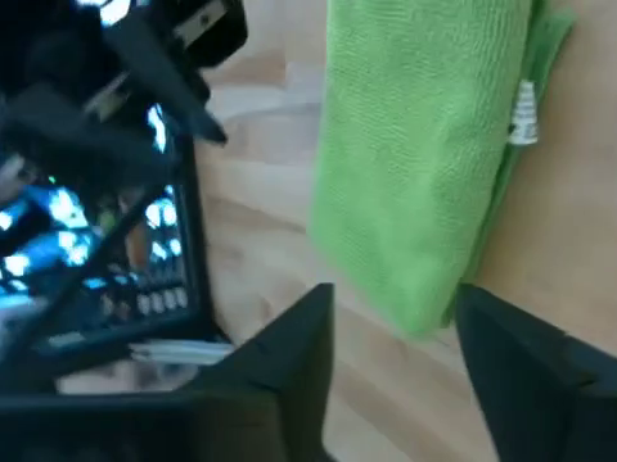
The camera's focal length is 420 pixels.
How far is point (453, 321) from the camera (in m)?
0.201
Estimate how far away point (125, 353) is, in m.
0.531
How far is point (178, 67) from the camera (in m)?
0.195
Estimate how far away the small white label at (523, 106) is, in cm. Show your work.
Actual span: about 2.2 cm
Edges: (523, 81), (523, 145)
Apparent span = 145 - 81 = 64 px
Depth = focal length * actual span / apparent span = 420 * 2.2 / 64 = 14.4 cm
